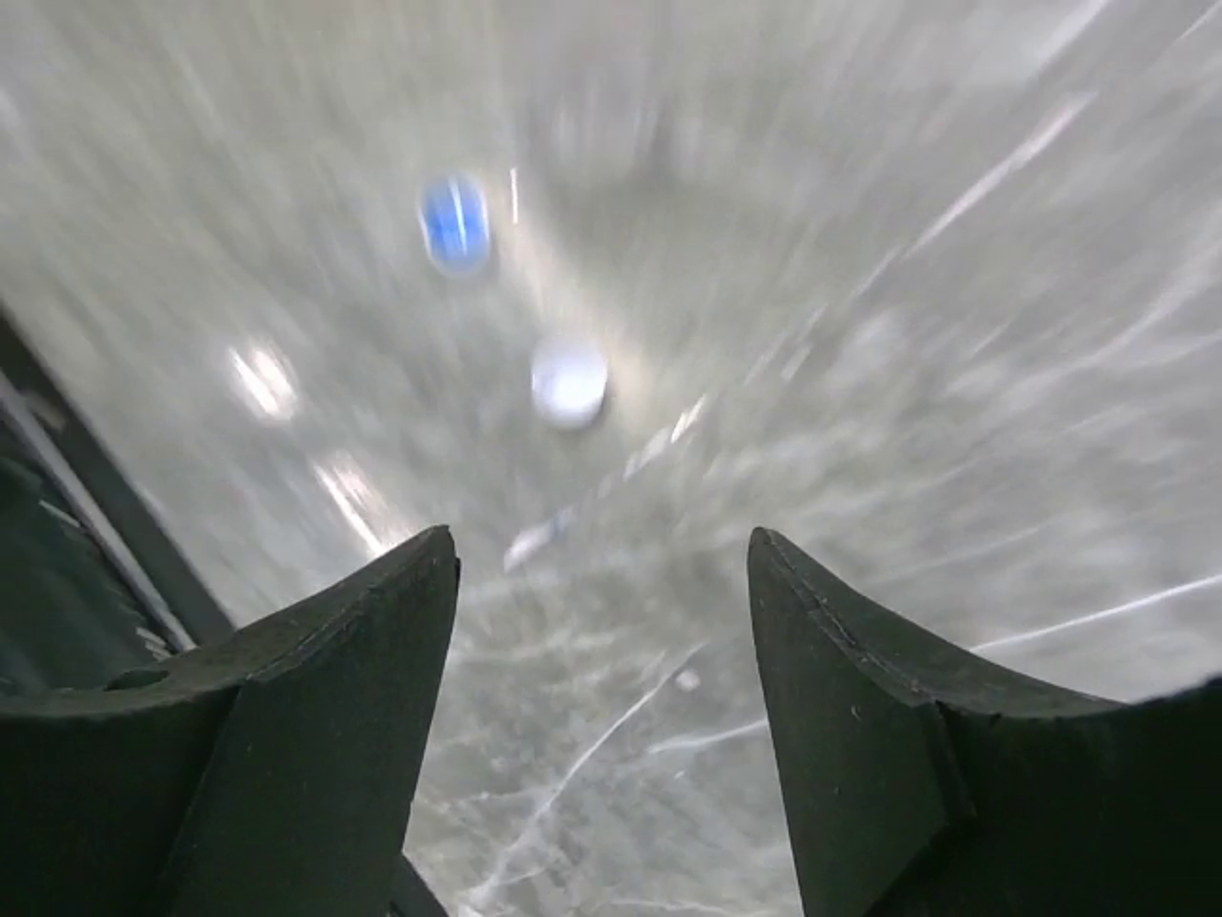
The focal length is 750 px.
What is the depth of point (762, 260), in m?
0.33
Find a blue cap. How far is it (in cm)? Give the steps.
Pixel: (455, 222)
Opposite edges: (425, 232), (487, 219)
Apparent size = √((487 - 425)² + (232 - 219)²) = 63 px
Actual size ≈ 2.6 cm
Depth = focal length · actual size / apparent size = 750 · 2.6 / 63 = 31.0 cm
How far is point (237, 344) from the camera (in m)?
0.32
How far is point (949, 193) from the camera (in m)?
0.34
